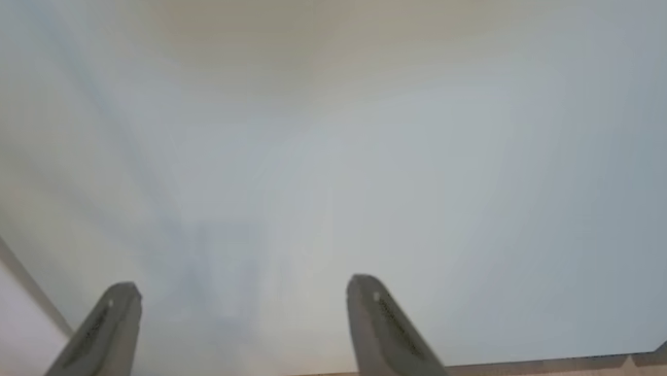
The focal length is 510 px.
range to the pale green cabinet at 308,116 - 19 cm
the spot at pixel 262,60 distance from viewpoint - 17 cm
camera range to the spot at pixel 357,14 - 17 cm
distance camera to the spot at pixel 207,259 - 25 cm
